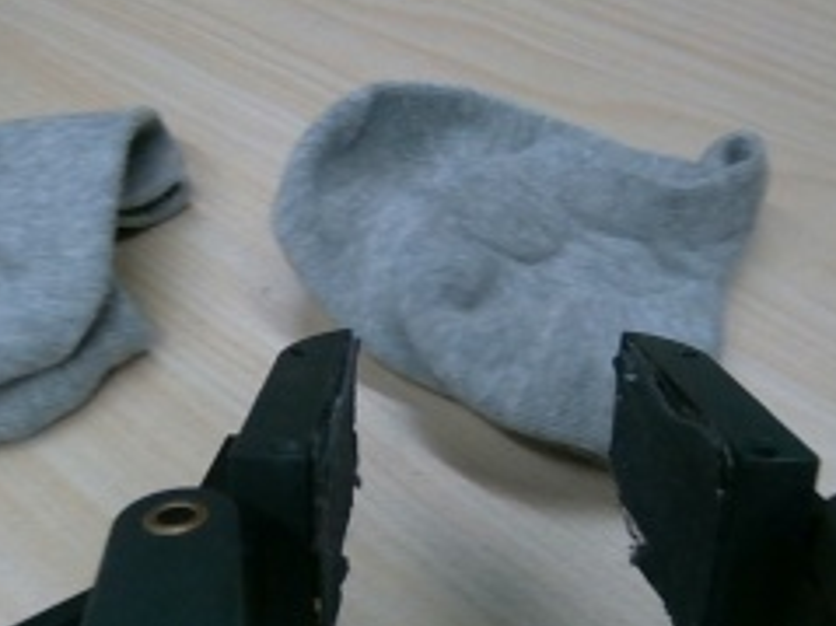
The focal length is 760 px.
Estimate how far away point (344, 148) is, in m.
0.163
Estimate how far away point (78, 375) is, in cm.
15.2
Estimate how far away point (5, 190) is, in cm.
16.5
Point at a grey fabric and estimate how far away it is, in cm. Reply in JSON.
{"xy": [498, 239], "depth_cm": 15.9}
